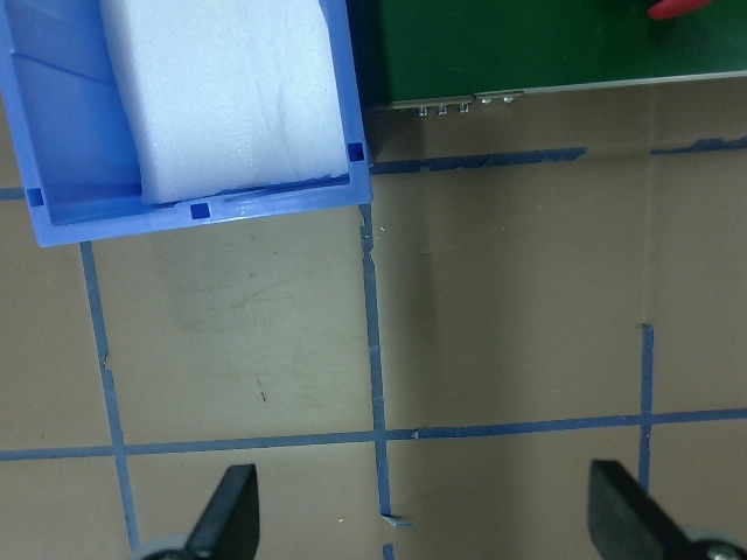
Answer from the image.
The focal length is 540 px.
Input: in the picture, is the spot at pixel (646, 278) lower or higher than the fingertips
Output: higher
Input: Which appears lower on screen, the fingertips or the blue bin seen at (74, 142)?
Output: the fingertips
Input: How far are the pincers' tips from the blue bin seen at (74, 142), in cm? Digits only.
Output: 32.1
